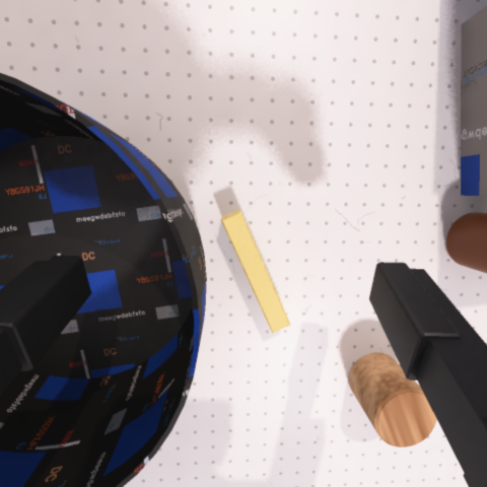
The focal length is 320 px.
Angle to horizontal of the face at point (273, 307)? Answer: 0°
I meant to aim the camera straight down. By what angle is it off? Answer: 10°
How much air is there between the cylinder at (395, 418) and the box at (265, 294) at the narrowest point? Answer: 2.0 inches
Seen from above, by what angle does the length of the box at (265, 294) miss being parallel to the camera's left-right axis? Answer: 66°
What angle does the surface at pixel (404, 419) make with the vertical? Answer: 90°
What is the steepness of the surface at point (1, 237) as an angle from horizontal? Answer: 0°
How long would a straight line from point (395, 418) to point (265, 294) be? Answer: 3.3 inches
